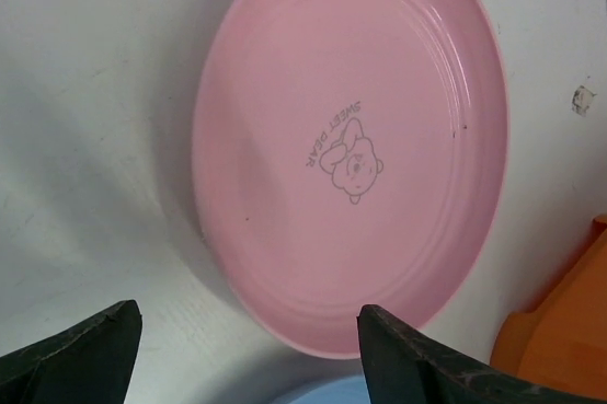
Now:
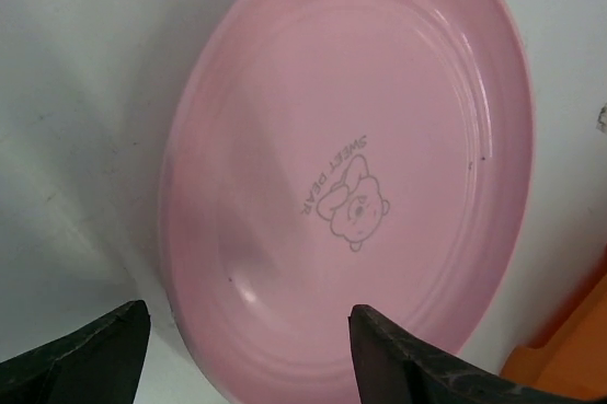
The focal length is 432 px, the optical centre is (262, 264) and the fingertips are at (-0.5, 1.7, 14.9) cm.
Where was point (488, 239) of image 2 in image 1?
[473, 201]
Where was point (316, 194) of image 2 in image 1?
[318, 149]
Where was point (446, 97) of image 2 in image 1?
[429, 73]
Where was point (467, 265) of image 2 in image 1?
[456, 225]
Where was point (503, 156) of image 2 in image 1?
[482, 128]
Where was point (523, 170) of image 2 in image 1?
[500, 138]
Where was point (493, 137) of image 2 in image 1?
[472, 109]
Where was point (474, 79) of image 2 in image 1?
[453, 58]
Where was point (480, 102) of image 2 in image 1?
[459, 78]
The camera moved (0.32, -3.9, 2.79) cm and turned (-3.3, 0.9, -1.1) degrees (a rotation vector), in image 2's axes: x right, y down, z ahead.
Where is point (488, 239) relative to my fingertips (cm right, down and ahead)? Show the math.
Match in image 1: (473, 201)
Lens distortion: small
Without the rotation = (473, 201) rotated by (3.3, -0.9, 1.1) degrees = (468, 180)
Shift in y = 180 − 239 = -59 px
Pixels from centre = 180 − 264 = -84 px
Depth = (focal length × move down − pixels from centre × move ahead) ÷ shift = (432 × (-3.9) − (-84) × 2.79) ÷ (-59) = (-1684.8 − (-234.36)) ÷ (-59) = -1450.44 ÷ (-59) = 24.6 cm
Right of the camera ≈ 13.0 cm
Down from the camera ≈ -1.5 cm
Offset = (right, down, depth) − fingertips = (13.0, -1.5, 24.6) − (-0.5, 1.7, 14.9) = (13.5, -3.2, 9.7) cm
Between the fingers? no
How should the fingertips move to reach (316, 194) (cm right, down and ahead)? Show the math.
Match in image 1: (318, 149)
Lens distortion: small
Without the rotation = (318, 149) rotated by (3.3, -0.9, 1.1) degrees = (314, 123)
Shift in y = 123 − 194 = -71 px
Pixels from centre = 123 − 264 = -141 px
Depth = (focal length × move down − pixels from centre × move ahead) ÷ shift = (432 × (-3.9) − (-141) × 2.79) ÷ (-71) = (-1684.8 − (-393.39)) ÷ (-71) = -1291.41 ÷ (-71) = 18.2 cm
Right of the camera = (x − centre x) × depth ÷ focal length = (316 − 262) × 18.2 ÷ 432 = 2.3 cm
Down from the camera = (y − centre y) × depth ÷ focal length = (194 − 264) × 18.2 ÷ 432 = -2.9 cm
Offset = (right, down, depth) − fingertips = (2.3, -2.9, 18.2) − (-0.5, 1.7, 14.9) = (2.8, -4.6, 3.3) cm
Between the fingers? no
